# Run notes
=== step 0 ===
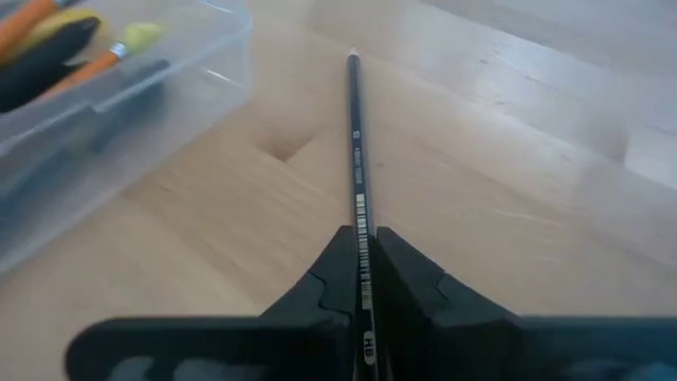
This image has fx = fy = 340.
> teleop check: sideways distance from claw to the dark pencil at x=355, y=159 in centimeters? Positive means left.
0.4
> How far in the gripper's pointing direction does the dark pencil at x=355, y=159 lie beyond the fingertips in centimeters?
2.2
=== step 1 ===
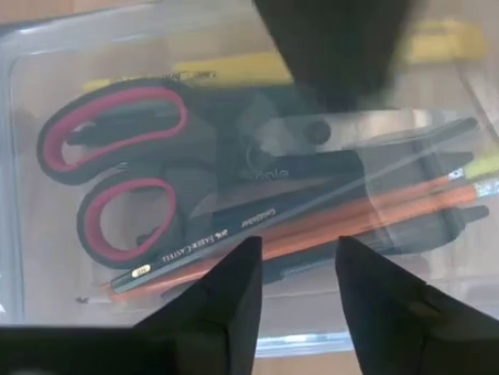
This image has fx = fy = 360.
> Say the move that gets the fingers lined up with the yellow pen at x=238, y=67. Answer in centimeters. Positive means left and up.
[2.6, 5.5]
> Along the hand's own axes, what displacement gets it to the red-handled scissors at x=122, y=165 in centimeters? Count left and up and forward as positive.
[7.9, 1.2, 6.2]
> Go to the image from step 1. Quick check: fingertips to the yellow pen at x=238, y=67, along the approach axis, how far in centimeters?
7.7
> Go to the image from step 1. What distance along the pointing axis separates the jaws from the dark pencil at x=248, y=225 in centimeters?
4.4
